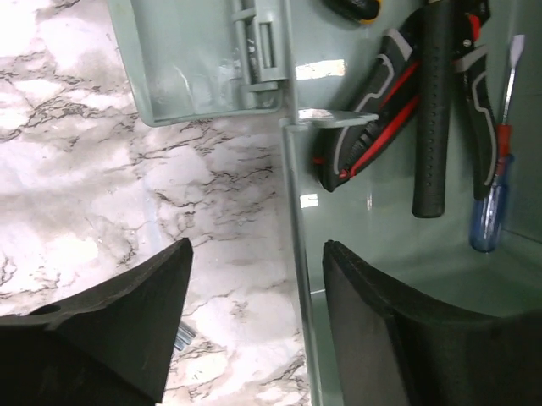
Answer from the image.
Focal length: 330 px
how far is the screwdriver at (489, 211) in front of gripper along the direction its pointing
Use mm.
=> I'd say 85 millimetres.
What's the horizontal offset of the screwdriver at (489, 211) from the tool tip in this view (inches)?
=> My estimate is 7.1 inches right.
